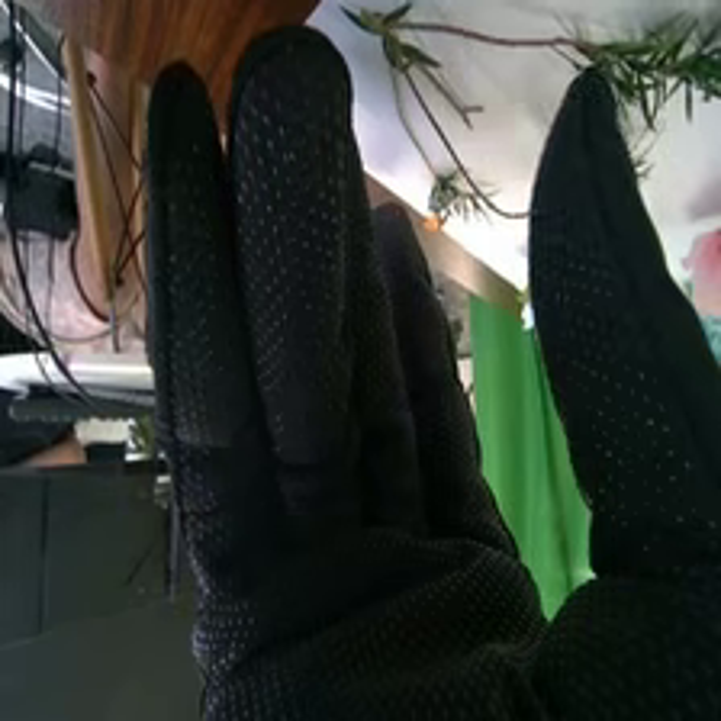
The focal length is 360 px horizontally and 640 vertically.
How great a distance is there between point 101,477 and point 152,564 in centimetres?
12.7

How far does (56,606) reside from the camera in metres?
0.628

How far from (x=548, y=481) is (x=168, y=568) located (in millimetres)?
1190

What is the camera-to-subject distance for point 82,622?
0.641 metres

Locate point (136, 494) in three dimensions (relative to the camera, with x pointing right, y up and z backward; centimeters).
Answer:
(-42.2, -14.2, -67.0)

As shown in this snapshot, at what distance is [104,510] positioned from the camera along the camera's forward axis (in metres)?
0.656

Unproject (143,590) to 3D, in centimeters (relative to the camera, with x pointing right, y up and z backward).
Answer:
(-40.7, -24.2, -66.6)

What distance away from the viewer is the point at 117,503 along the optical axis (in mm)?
663

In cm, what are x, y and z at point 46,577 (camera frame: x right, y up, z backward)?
(-54.9, -21.4, -62.4)

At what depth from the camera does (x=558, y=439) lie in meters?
1.275

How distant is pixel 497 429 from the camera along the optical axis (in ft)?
4.667

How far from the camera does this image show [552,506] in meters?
1.272

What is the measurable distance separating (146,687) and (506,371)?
125.6 centimetres

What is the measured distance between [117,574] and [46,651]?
0.122 meters

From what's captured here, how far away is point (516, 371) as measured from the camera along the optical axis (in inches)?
54.73

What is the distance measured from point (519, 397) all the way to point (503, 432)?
98mm

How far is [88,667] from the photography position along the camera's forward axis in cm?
64.4
